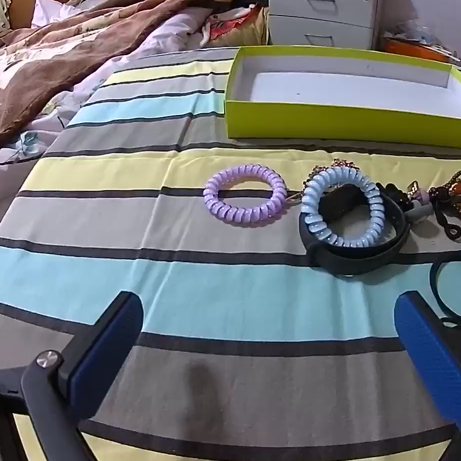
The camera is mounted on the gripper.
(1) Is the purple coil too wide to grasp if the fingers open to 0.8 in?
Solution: Yes
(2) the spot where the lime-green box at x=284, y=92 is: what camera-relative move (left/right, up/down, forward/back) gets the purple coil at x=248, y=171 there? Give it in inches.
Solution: 1.2 in to the right / 3.7 in up / 3.5 in forward
